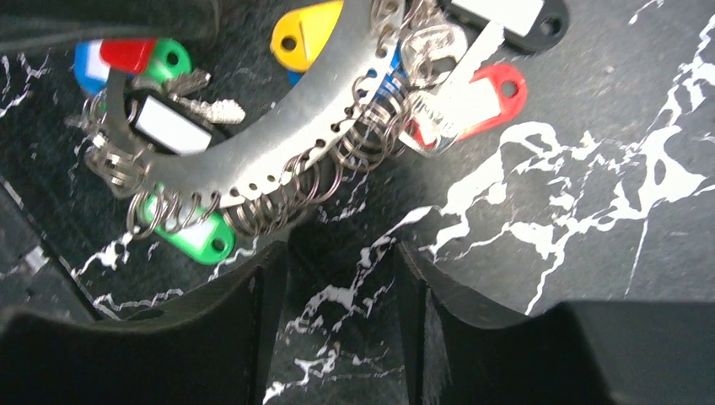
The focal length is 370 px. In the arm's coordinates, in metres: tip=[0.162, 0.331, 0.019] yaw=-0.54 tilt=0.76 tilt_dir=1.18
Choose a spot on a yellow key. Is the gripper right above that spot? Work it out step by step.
Yellow key: pixel (303, 27)
Spot straight below the gripper: (341, 245)
Offset right in the picture: about -0.011 m
Offset up in the picture: about 0.085 m
Picture right, in the arm's axes = (cos(yaw), sin(yaw)) = (cos(-0.54), sin(-0.54)) = (0.858, -0.514)
Picture up, in the arm's axes = (-sin(yaw), cos(yaw)) = (0.514, 0.858)
Move = offset right * picture right + offset up * picture up = -0.011 * (0.858, -0.514) + 0.085 * (0.514, 0.858) = (0.034, 0.079) m
Target = tip + move = (0.162, 0.331) + (0.034, 0.079) = (0.196, 0.410) m
Distance to move = sqrt(0.034^2 + 0.079^2) = 0.086 m
Lined up (within 0.02 m)? 0.086 >= 0.02, so no
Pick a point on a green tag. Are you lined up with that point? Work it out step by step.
Green tag: pixel (169, 61)
Spot straight below the gripper: (341, 245)
Offset right in the picture: about -0.071 m
Offset up in the picture: about 0.078 m
Picture right, in the arm's axes = (cos(yaw), sin(yaw)) = (cos(-0.54), sin(-0.54)) = (0.858, -0.514)
Picture up, in the arm's axes = (-sin(yaw), cos(yaw)) = (0.514, 0.858)
Move = offset right * picture right + offset up * picture up = -0.071 * (0.858, -0.514) + 0.078 * (0.514, 0.858) = (-0.021, 0.103) m
Target = tip + move = (0.162, 0.331) + (-0.021, 0.103) = (0.141, 0.434) m
Distance to move = sqrt((-0.021)^2 + 0.103^2) = 0.105 m
Lined up (within 0.02 m)? 0.105 >= 0.02, so no
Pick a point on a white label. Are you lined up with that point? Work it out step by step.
White label: pixel (162, 122)
Spot straight below the gripper: (341, 245)
Offset right in the picture: about -0.073 m
Offset up in the picture: about 0.052 m
Picture right, in the arm's axes = (cos(yaw), sin(yaw)) = (cos(-0.54), sin(-0.54)) = (0.858, -0.514)
Picture up, in the arm's axes = (-sin(yaw), cos(yaw)) = (0.514, 0.858)
Move = offset right * picture right + offset up * picture up = -0.073 * (0.858, -0.514) + 0.052 * (0.514, 0.858) = (-0.036, 0.082) m
Target = tip + move = (0.162, 0.331) + (-0.036, 0.082) = (0.126, 0.413) m
Distance to move = sqrt((-0.036)^2 + 0.082^2) = 0.090 m
Lined up (within 0.02 m)? 0.090 >= 0.02, so no
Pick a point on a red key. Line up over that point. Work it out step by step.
Red key: pixel (125, 54)
Spot straight below the gripper: (341, 245)
Offset right in the picture: about -0.080 m
Offset up in the picture: about 0.078 m
Picture right, in the arm's axes = (cos(yaw), sin(yaw)) = (cos(-0.54), sin(-0.54)) = (0.858, -0.514)
Picture up, in the arm's axes = (-sin(yaw), cos(yaw)) = (0.514, 0.858)
Move = offset right * picture right + offset up * picture up = -0.080 * (0.858, -0.514) + 0.078 * (0.514, 0.858) = (-0.029, 0.108) m
Target = tip + move = (0.162, 0.331) + (-0.029, 0.108) = (0.133, 0.439) m
Distance to move = sqrt((-0.029)^2 + 0.108^2) = 0.112 m
Lined up before the move (within 0.02 m)? 0.112 >= 0.02, so no
